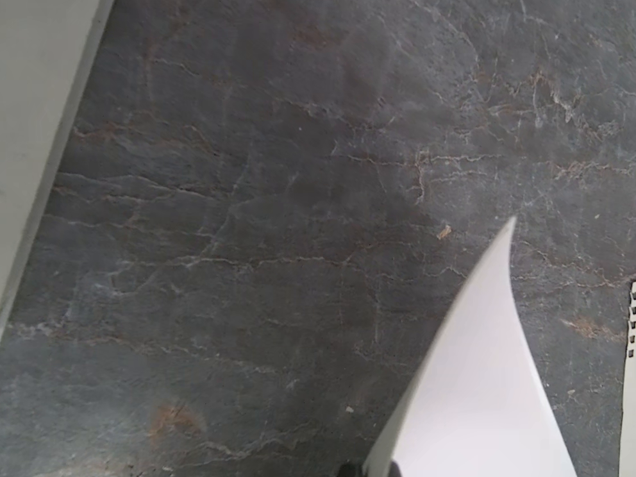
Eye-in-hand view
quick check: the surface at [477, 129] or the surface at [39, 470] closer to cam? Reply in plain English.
Weighing the surface at [477, 129] against the surface at [39, 470] for camera distance, the nearer is the surface at [39, 470].
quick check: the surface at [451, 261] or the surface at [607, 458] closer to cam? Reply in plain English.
Weighing the surface at [451, 261] against the surface at [607, 458] for camera distance, the nearer is the surface at [451, 261].
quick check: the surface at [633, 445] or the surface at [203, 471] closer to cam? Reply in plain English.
Weighing the surface at [633, 445] against the surface at [203, 471] for camera distance, the nearer is the surface at [203, 471].
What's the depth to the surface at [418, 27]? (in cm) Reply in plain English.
The image puts the surface at [418, 27] at a depth of 19.6 cm.
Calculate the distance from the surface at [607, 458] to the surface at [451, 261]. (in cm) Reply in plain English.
In the real scene, the surface at [607, 458] and the surface at [451, 261] are separated by 19.6 cm, point to point.
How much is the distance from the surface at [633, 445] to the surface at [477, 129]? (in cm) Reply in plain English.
Going straight from the surface at [633, 445] to the surface at [477, 129] covers 25.0 cm.
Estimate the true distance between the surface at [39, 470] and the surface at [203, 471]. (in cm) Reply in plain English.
The surface at [39, 470] and the surface at [203, 471] sit about 5.3 cm from each other.
